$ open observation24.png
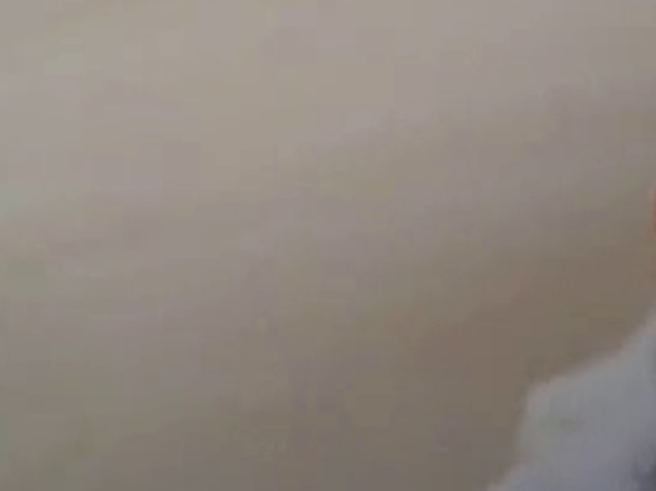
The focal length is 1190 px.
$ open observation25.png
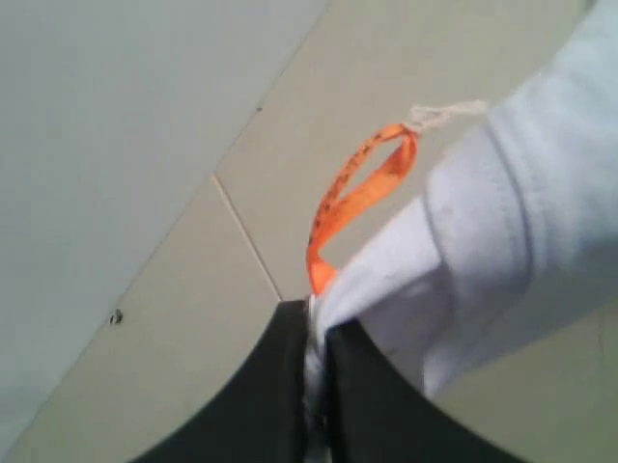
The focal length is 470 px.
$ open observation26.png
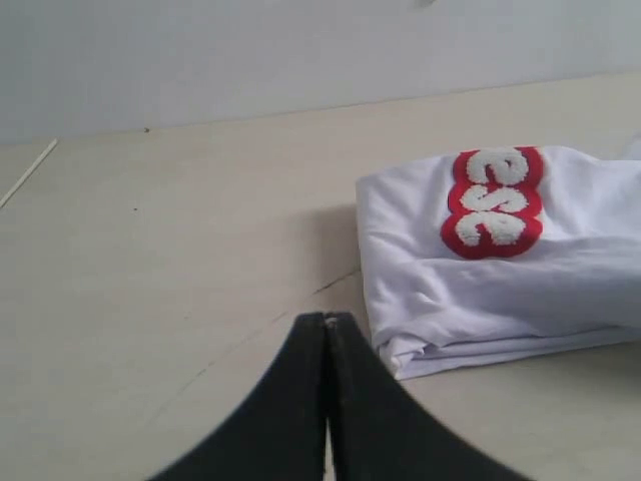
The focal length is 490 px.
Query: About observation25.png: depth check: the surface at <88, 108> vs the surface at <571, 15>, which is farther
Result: Farther: the surface at <88, 108>
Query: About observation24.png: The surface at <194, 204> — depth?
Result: Estimated at 0.293m.
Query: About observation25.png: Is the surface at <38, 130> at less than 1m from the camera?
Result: yep
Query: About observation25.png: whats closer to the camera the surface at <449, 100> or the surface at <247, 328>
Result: That's the surface at <449, 100>.
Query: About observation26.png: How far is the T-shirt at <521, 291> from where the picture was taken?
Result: Maybe 0.327m.
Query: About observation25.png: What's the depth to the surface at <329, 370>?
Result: I'd estimate 0.087m.
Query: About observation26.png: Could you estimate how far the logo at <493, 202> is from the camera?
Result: The depth is 0.384m.
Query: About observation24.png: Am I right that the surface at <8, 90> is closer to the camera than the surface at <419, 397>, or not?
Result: nope
